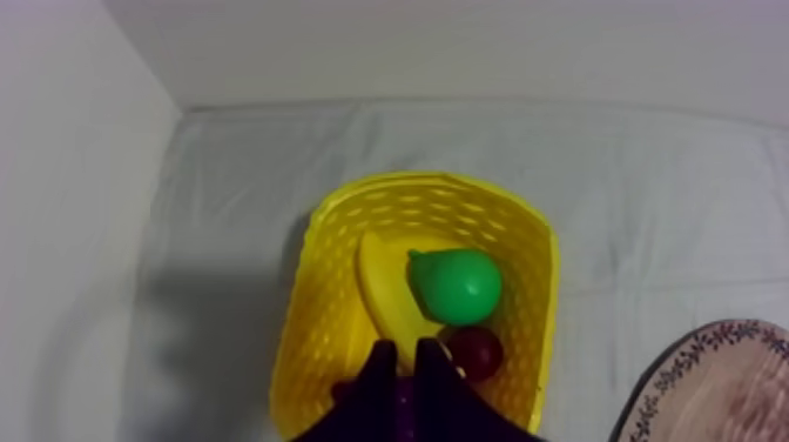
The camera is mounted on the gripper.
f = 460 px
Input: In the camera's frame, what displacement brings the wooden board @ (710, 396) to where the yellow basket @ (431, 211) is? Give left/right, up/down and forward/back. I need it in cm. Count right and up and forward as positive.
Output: [-28.7, 18.4, 3.5]
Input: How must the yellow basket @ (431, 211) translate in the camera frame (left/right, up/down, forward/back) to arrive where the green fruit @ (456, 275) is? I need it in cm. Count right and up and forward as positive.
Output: [2.0, -5.4, -1.3]
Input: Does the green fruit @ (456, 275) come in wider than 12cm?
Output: No
